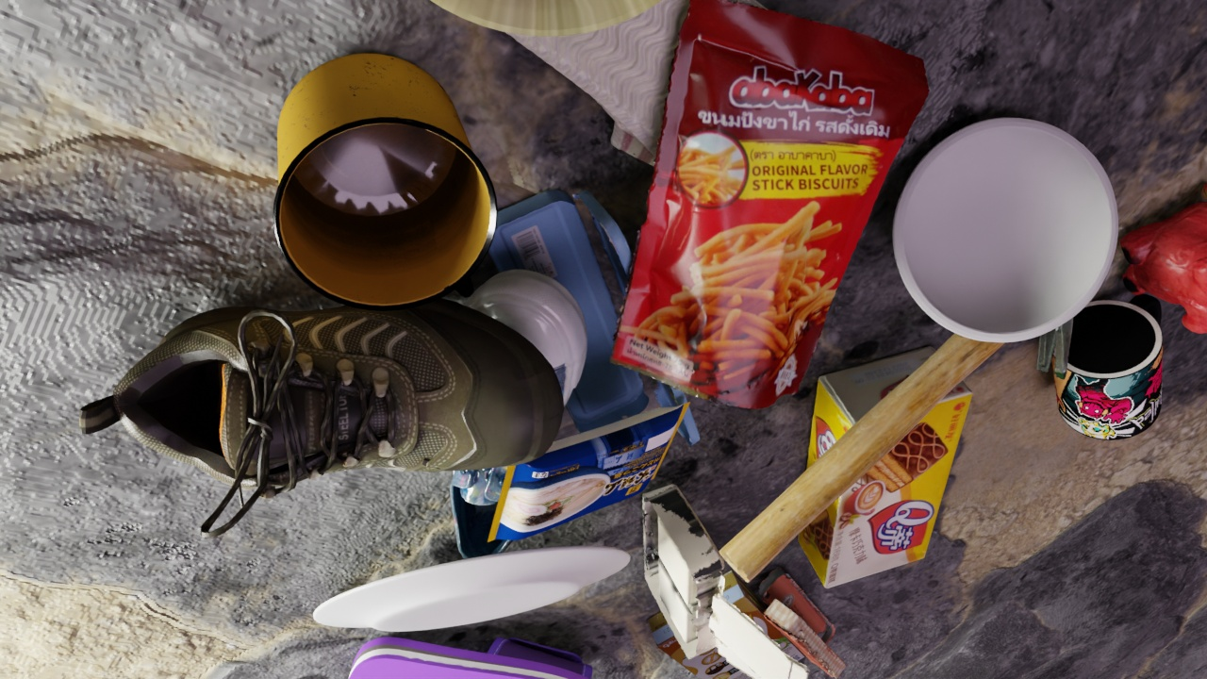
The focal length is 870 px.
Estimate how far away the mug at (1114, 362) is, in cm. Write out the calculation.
Opposite edges: (1108, 300), (1108, 440)
Physical size across the line of sight ≈ 12.2 cm
Apparent size = 440 - 300 = 140 px
Distance from the camera = focal length × physical size / apparent size = 870 × 12.2 / 140 = 75.8 cm
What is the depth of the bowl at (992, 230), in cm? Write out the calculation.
Opposite edges: (893, 230), (1118, 230)
Physical size across the line of sight ≈ 15.6 cm
Apparent size = 1118 - 893 = 225 px
Distance from the camera = focal length × physical size / apparent size = 870 × 15.6 / 225 = 60.3 cm
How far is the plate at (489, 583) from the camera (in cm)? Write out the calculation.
Opposite edges: (312, 617), (627, 565)
Physical size across the line of sight ≈ 24.7 cm
Apparent size = √((627 - 312)² + (617 - 565)²) = 319 px
Distance from the camera = focal length × physical size / apparent size = 870 × 24.7 / 319 = 67.4 cm
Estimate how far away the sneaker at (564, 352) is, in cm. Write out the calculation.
Opposite edges: (513, 270), (500, 550)
Physical size across the line of sight ≈ 18.4 cm
Apparent size = √((513 - 500)² + (550 - 270)²) = 280 px
Distance from the camera = focal length × physical size / apparent size = 870 × 18.4 / 280 = 57.2 cm
